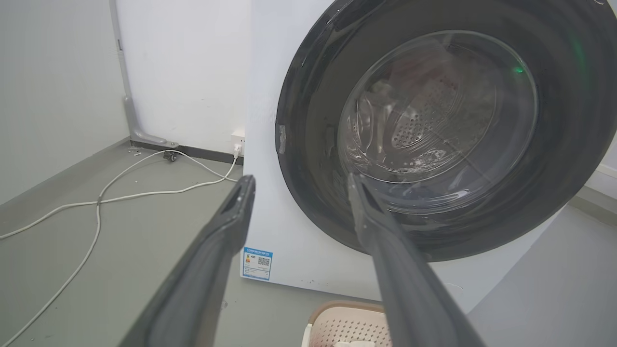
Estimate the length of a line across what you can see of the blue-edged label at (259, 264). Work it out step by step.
Physical size ≈ 7.0 cm
Endpoints: (243, 261), (271, 266)
Size in pixels = √((271 - 243)² + (266 - 261)²) = 28 px
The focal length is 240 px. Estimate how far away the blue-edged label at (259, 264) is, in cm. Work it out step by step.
Depth = focal length × physical size / size in pixels = 240 × 7.0 / 28 = 60.0 cm
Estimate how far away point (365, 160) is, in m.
0.46
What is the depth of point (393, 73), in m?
0.38
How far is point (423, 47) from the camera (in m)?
0.34
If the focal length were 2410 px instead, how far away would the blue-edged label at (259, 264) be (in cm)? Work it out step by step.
Depth = focal length × physical size / size in pixels = 2410 × 7.0 / 28 = 602.5 cm
